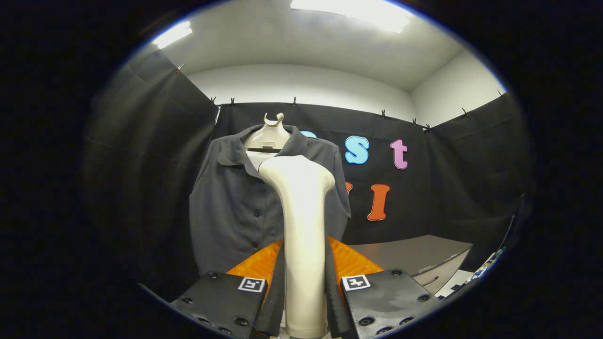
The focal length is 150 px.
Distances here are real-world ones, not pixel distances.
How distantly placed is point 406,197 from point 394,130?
729 mm

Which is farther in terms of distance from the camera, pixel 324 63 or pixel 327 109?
pixel 324 63

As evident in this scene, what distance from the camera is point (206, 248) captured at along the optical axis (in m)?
0.327

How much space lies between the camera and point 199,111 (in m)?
0.945

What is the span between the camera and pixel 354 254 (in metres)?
0.103

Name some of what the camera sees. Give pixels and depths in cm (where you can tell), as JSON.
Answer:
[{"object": "garment steamer", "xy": [302, 226], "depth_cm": 12.0}, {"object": "pale moulded hanger", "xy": [268, 136]}, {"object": "shirt", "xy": [235, 206], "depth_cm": 38.2}]

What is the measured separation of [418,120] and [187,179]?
3.079m

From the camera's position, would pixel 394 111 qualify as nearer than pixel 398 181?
No

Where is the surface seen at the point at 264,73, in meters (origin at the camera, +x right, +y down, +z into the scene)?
(-0.629, -1.779, 1.775)

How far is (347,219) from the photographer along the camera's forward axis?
38.6 cm

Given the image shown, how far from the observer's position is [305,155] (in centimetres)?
43.1

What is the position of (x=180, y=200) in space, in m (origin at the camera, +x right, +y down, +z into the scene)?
(-0.852, 0.196, 0.773)

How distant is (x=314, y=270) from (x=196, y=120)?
1.349 m

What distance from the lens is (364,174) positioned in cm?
116.2

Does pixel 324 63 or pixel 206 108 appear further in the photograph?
pixel 324 63

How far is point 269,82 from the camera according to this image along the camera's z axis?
174.5 centimetres

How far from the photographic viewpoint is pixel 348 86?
1.862 m

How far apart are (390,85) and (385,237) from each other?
274.3 cm
